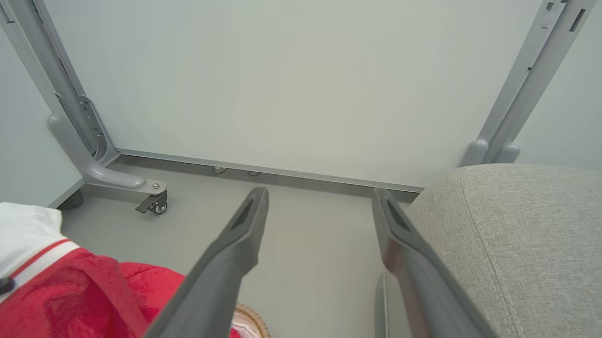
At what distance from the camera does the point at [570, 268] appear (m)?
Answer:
0.187 metres
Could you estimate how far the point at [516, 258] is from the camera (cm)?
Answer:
20.9 centimetres
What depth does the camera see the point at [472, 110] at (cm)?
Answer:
51.9 centimetres
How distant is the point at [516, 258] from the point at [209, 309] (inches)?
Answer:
10.1 inches
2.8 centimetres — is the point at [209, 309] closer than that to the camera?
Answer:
no
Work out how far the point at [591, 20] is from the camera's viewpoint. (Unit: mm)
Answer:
388 millimetres
